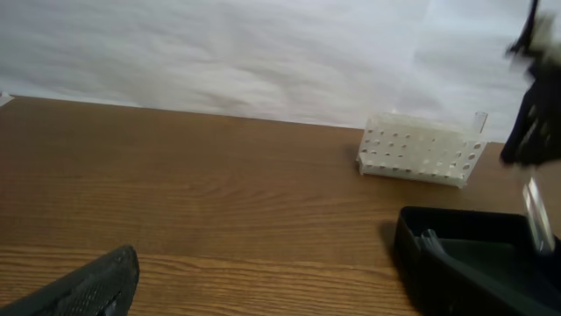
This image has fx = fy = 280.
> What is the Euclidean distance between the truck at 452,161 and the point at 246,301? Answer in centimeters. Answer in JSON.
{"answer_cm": null}
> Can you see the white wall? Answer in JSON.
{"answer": true}
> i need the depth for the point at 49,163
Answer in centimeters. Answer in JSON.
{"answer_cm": 41.5}
